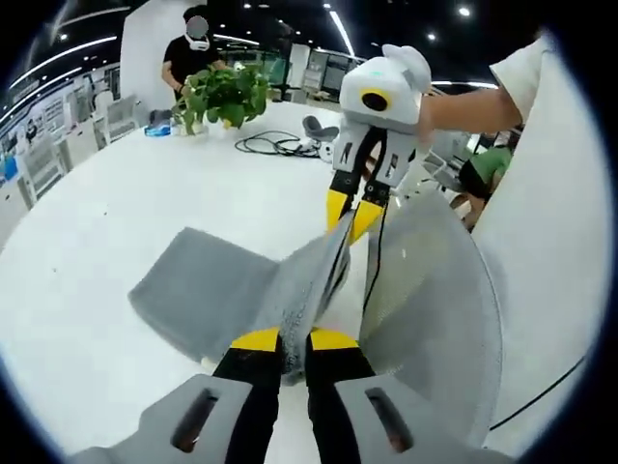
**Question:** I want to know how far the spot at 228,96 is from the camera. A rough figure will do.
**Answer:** 54cm

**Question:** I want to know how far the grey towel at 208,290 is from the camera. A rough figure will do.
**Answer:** 28cm

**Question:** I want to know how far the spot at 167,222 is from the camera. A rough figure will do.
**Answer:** 35cm

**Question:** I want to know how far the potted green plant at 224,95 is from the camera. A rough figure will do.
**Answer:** 53cm

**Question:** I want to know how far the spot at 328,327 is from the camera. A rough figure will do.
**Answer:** 27cm

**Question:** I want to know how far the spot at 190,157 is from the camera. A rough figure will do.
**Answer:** 55cm

